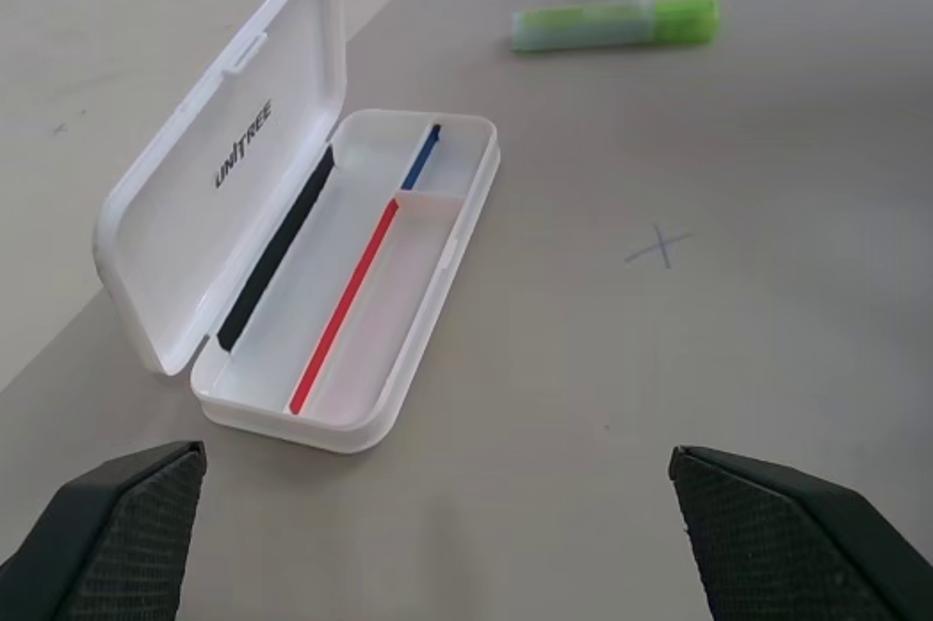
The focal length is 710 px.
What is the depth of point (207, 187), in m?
0.24
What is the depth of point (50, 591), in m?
0.06
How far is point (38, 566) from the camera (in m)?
0.06
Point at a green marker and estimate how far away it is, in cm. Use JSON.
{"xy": [666, 20], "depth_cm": 35.8}
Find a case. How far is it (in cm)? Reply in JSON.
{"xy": [266, 241], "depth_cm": 29.2}
